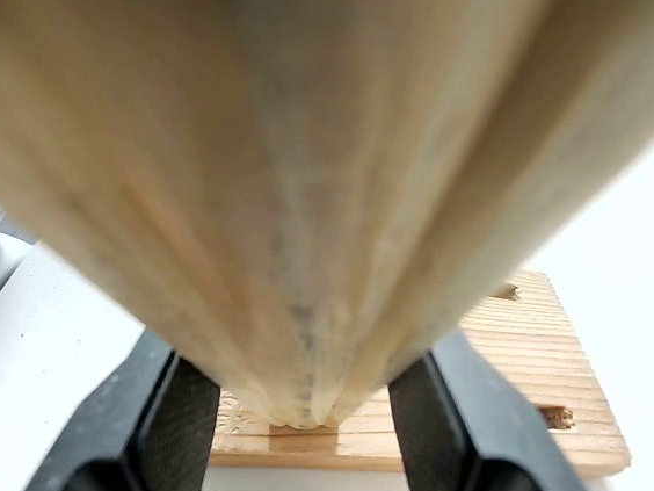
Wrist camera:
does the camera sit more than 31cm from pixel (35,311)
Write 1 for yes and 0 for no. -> 0
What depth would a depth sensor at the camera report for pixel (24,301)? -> 19.9cm
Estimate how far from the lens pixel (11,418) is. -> 16.0cm
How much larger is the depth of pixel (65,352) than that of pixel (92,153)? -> 14.9cm
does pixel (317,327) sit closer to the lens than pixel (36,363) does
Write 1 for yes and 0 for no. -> 1
